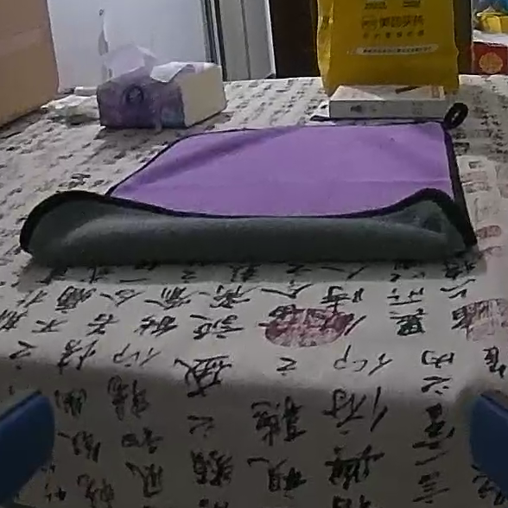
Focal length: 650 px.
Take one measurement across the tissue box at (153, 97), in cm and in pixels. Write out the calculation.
True size ~ 15.8 cm
Opposite edges: (98, 104), (224, 89)
Size in pixels = sqrt((224 - 98)**2 + (104 - 89)**2) = 127 px
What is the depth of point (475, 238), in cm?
36.0
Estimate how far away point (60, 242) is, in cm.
40.8
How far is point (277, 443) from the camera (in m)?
0.279
